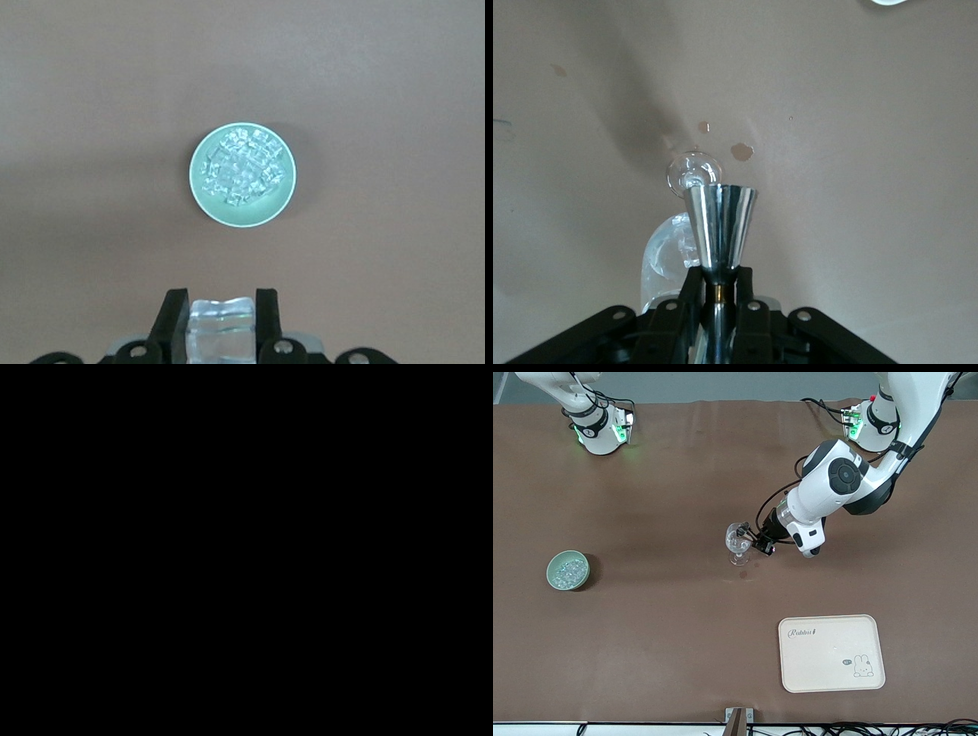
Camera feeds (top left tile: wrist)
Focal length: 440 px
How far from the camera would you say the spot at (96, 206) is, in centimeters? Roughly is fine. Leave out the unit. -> 62
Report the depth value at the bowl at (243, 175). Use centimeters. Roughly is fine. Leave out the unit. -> 58
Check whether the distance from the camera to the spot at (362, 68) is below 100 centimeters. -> Yep.
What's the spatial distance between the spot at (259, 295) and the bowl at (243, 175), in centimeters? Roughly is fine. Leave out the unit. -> 43
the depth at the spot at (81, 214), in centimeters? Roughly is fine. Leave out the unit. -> 63
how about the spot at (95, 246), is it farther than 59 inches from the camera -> Nope.
